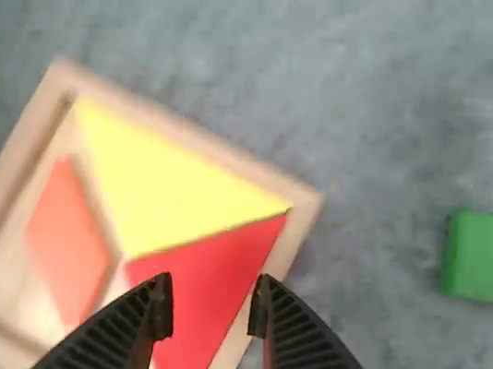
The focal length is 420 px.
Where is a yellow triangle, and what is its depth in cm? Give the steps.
Position in the image: (167, 197)
Edge pixels: (129, 257), (185, 149)
Apparent size = sqrt((185 - 129)^2 + (257 - 149)^2) = 122 px
Real size ≈ 5.1 cm
Distance from the camera = focal length * real size / apparent size = 420 * 5.1 / 122 = 17.6 cm
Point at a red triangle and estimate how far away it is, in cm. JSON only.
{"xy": [214, 269], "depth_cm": 17.3}
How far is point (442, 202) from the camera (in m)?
0.182
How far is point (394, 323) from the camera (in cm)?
17.9
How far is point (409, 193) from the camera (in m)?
0.182
